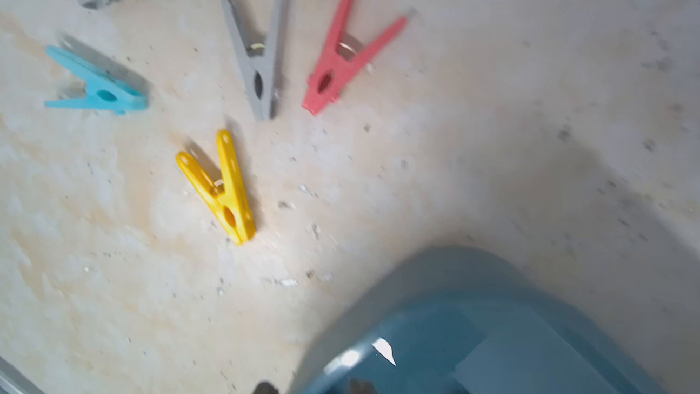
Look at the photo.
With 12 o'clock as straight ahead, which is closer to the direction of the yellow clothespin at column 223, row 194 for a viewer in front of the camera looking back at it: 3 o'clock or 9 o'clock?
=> 3 o'clock
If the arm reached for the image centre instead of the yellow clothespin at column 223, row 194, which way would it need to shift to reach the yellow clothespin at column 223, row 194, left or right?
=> left
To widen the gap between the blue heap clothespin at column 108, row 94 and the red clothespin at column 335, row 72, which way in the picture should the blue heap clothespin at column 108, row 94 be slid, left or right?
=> left
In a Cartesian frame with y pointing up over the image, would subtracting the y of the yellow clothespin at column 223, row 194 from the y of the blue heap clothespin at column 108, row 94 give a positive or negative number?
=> positive
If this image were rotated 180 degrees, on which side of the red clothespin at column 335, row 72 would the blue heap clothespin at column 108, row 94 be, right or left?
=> right
